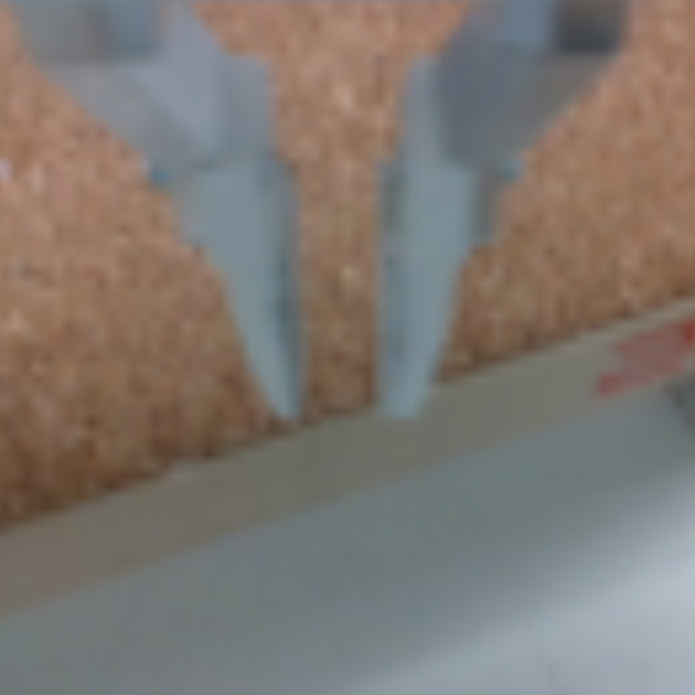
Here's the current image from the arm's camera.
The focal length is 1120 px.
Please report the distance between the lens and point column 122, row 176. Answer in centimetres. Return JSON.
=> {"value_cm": 25.0}
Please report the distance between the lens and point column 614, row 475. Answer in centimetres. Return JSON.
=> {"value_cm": 33.8}
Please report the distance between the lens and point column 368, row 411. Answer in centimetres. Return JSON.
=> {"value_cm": 22.5}
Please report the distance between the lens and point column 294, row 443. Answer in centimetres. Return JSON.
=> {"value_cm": 22.2}
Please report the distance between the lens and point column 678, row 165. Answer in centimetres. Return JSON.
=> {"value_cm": 25.4}
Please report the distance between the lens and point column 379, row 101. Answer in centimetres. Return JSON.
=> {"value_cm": 26.0}
